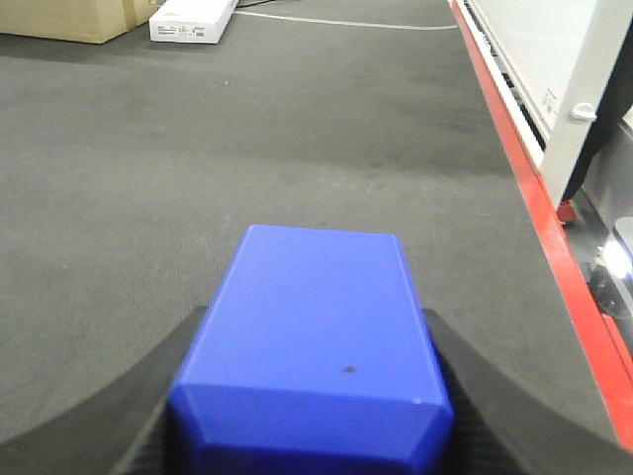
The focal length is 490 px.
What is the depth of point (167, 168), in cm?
62.2
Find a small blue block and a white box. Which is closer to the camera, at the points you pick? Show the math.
Small blue block: pixel (311, 375), depth ~ 8.7 cm
White box: pixel (183, 20), depth ~ 103.1 cm
Depths: 8.7 < 103.1
Closer to the camera: small blue block
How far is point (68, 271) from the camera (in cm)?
46.0
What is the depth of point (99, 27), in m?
1.003
